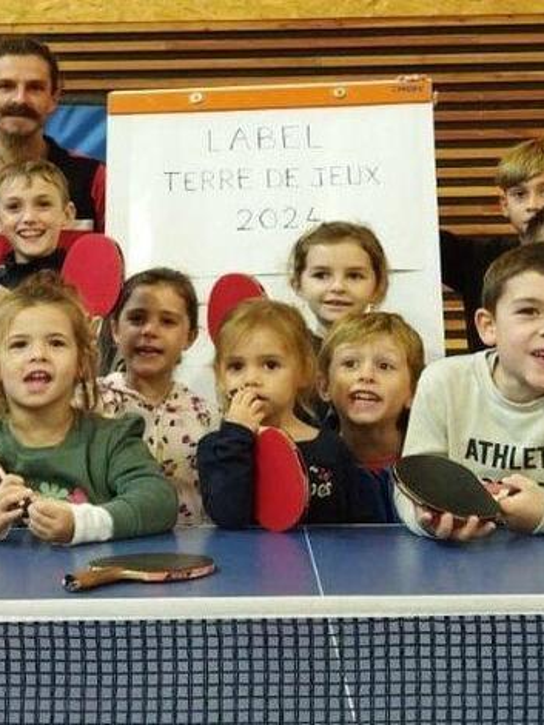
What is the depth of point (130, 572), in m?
3.158
